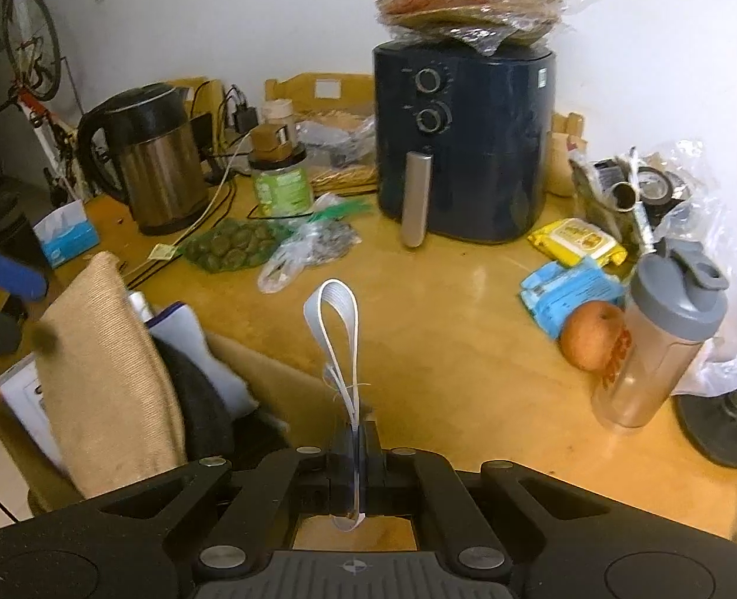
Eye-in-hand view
From the look of it, the point at (2, 276) is 18.9 centimetres from the camera.
From the look of it, the point at (400, 283) is 58.1 centimetres from the camera.
From the look of it, the point at (636, 349) is 32.4 centimetres from the camera.
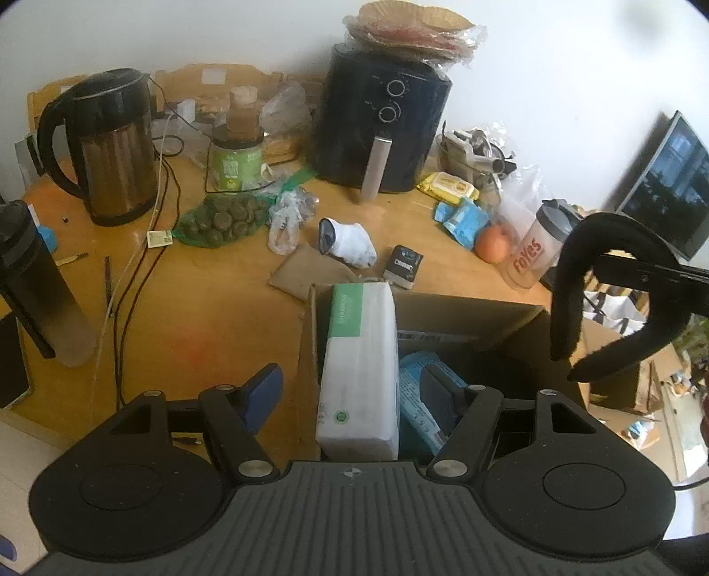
From the look of it, the point at (375, 273) is 53.6 centimetres from the camera.
From the look of it, the point at (212, 441) is 7.2 centimetres from the camera.
From the look of it, the point at (292, 282) is 46.9 centimetres from the camera.
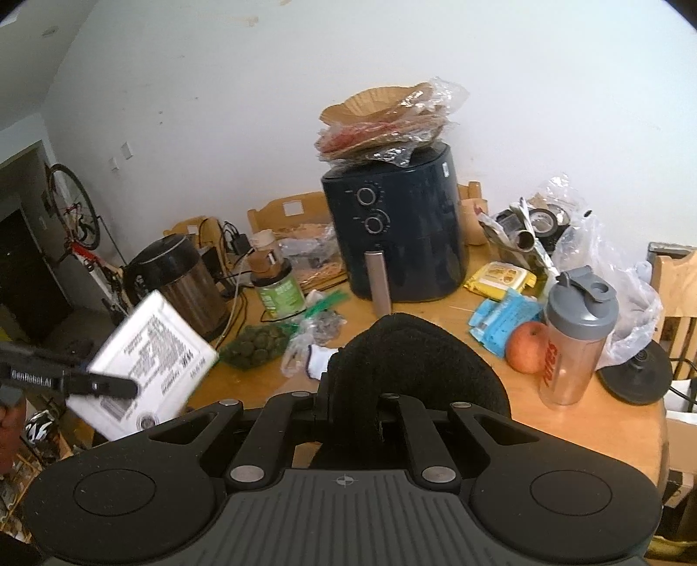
From the look of it, the point at (241, 113) is 95.7 centimetres from the camera.
From the look of it, the point at (543, 418) is 36.9 centimetres from the camera.
From the look of it, the point at (414, 264) is 59.3 centimetres from the camera.
